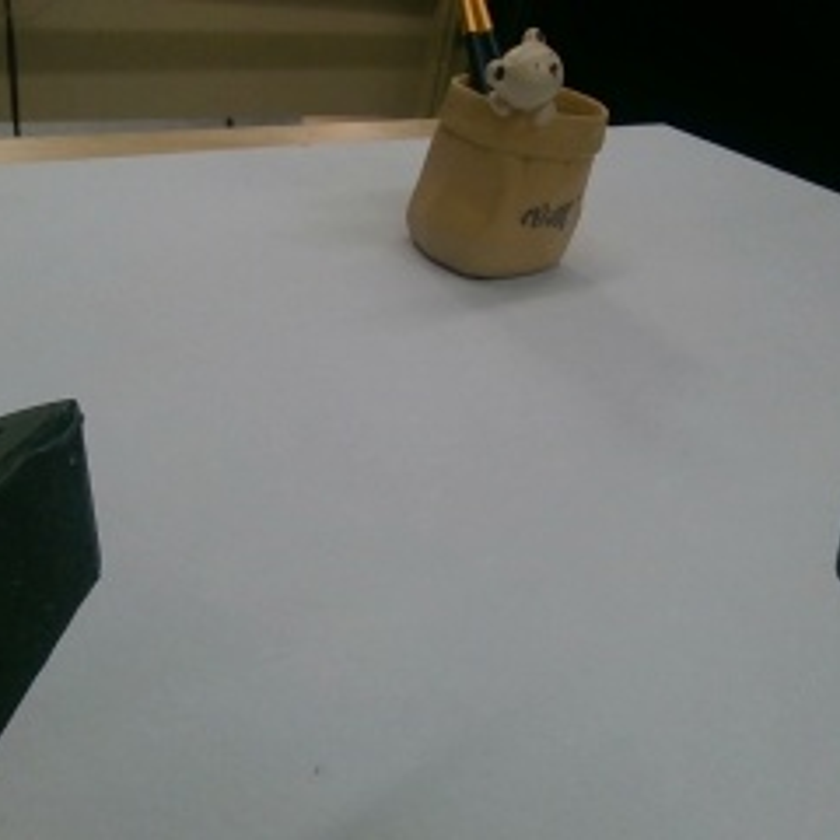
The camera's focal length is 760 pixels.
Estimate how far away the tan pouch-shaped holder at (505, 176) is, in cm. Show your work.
Physical size ≈ 7.2 cm
Opposite edges: (475, 274), (523, 113)
Size in the image = sqrt((523 - 475)^2 + (274 - 113)^2) = 168 px
Distance from the camera = focal length * physical size / size in the image = 760 * 7.2 / 168 = 32.6 cm
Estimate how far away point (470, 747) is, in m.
0.166
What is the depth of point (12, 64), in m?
1.352
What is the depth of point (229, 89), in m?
1.658
